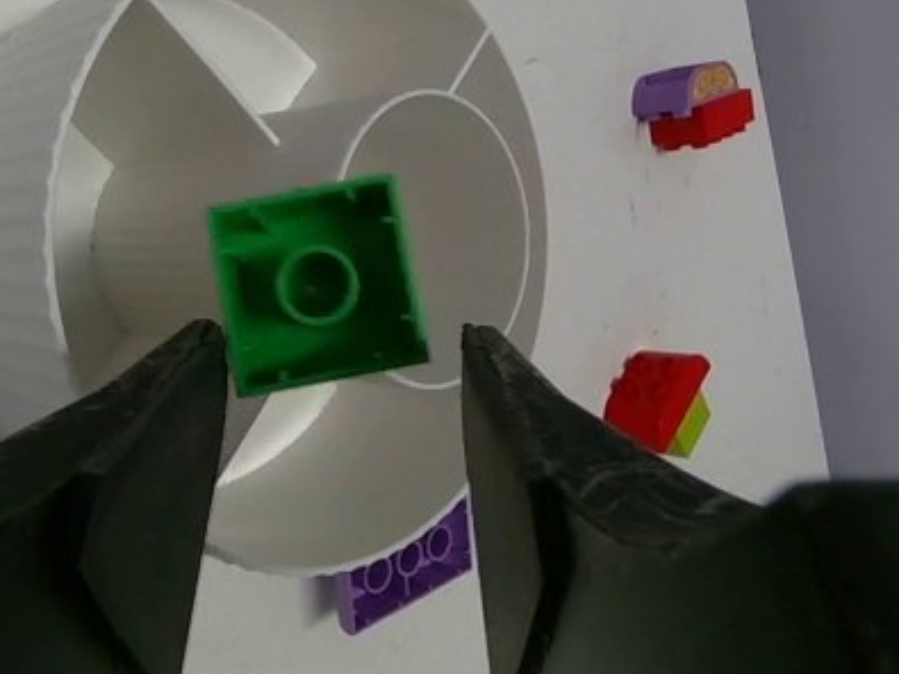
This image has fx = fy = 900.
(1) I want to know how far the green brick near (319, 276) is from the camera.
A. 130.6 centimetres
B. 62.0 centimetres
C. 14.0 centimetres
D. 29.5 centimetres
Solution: C.
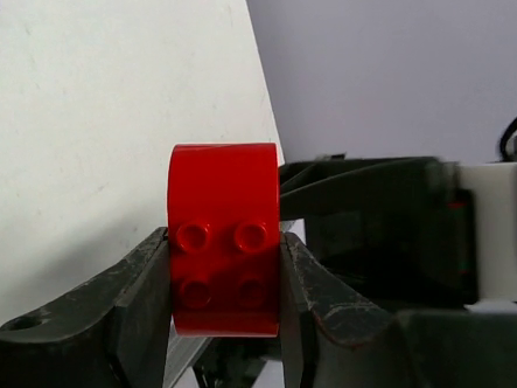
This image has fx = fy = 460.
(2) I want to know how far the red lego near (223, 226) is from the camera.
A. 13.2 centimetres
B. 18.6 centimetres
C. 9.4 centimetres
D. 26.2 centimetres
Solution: A.
